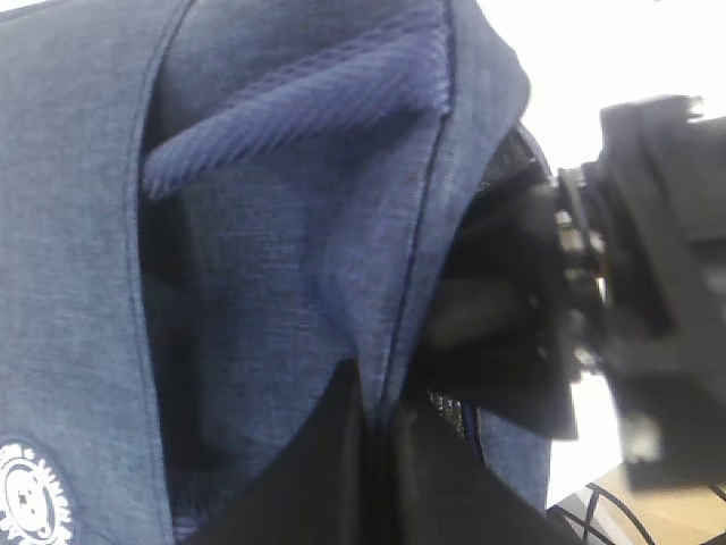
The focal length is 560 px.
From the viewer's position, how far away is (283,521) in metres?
0.07

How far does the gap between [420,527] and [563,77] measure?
33.3 centimetres

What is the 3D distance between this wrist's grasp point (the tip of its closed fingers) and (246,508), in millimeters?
55

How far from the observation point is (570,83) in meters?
0.34

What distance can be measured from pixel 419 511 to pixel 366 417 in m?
0.03

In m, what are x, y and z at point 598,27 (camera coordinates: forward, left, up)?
(0.347, -0.145, 0.140)

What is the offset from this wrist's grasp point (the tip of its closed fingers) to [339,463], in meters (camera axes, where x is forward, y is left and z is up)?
(-0.042, 0.005, 0.002)

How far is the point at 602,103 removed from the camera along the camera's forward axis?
352mm

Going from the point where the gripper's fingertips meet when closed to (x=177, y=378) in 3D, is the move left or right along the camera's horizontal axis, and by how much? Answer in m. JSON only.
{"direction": "left", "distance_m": 0.045}

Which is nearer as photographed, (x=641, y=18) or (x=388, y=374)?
(x=388, y=374)

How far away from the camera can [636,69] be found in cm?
35.7

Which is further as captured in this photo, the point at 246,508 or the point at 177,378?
the point at 177,378

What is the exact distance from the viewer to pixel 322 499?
7.0 centimetres

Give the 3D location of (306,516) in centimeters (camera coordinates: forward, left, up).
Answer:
(6.6, 0.7, -3.1)

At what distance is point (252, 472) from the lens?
5.02 inches

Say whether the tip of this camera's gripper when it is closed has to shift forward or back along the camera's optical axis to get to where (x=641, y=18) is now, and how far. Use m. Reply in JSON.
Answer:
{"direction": "forward", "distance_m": 0.235}

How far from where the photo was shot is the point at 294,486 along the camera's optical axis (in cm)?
7.3

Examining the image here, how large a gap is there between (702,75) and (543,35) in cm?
12.0

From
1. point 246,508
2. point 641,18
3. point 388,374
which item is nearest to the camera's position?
point 246,508

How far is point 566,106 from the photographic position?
0.34 metres

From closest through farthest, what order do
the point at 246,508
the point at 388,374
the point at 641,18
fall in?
the point at 246,508
the point at 388,374
the point at 641,18

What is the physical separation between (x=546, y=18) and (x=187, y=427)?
31.4cm

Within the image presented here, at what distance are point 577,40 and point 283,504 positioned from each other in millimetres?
349

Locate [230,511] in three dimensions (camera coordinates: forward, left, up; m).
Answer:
(0.067, 0.016, -0.031)

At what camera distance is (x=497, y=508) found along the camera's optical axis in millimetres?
68
